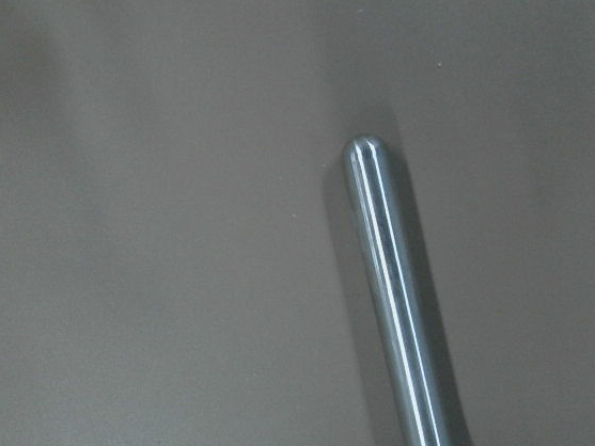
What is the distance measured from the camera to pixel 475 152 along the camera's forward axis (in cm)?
26.3

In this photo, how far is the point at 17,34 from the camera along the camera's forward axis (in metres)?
0.251

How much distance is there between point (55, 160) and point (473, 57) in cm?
22.2

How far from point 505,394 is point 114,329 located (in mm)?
215

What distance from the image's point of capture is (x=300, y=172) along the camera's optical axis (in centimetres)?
26.0

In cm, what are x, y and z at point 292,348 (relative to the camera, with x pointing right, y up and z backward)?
(-0.3, -6.8, -26.6)

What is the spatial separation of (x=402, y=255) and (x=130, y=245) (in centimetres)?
14.0

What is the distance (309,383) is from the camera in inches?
10.52

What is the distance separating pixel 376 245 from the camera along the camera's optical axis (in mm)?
247

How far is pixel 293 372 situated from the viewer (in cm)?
26.7

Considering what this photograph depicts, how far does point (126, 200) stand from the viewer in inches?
10.16

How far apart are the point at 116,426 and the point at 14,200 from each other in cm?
13.0

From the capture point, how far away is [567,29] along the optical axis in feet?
0.854

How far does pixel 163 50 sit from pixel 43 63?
6.0 centimetres

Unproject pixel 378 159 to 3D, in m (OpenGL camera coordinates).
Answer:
(0.040, 0.031, -0.246)

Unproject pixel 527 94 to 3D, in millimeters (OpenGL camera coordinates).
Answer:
(121, 68, -262)

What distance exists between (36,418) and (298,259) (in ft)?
0.534

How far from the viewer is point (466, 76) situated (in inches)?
10.24
